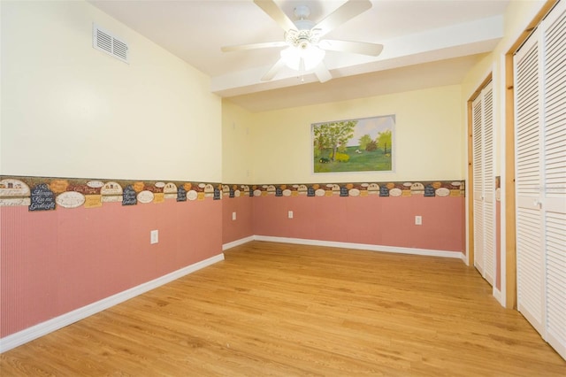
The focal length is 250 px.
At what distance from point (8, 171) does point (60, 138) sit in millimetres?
360

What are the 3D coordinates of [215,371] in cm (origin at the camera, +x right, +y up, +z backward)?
(-36, -96, -131)

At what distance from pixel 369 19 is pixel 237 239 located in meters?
3.43

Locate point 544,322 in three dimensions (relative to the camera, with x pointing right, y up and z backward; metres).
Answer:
(1.57, -0.81, -1.50)

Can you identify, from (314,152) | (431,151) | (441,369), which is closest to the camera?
(441,369)

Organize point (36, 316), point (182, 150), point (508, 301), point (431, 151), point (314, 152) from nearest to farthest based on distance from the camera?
point (36, 316), point (508, 301), point (182, 150), point (431, 151), point (314, 152)

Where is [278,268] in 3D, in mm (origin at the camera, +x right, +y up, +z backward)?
(-58, -961, -2988)

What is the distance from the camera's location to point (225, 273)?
283cm

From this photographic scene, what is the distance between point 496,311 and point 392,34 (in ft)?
8.03

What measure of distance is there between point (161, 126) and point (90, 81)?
26.2 inches

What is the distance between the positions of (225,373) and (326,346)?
0.60 m

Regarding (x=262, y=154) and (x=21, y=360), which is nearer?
(x=21, y=360)

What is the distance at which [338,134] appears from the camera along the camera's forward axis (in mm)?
3998

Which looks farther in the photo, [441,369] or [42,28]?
[42,28]

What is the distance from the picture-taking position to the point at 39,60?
5.32ft

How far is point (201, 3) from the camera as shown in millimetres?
1863

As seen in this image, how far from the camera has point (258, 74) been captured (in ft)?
9.41

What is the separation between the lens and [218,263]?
3.20 m

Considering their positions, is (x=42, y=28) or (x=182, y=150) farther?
(x=182, y=150)

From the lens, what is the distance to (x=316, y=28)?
5.70ft

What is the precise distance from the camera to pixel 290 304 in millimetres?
2051

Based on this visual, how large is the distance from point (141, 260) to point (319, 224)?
2.66 metres

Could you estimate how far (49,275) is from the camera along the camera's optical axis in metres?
1.67
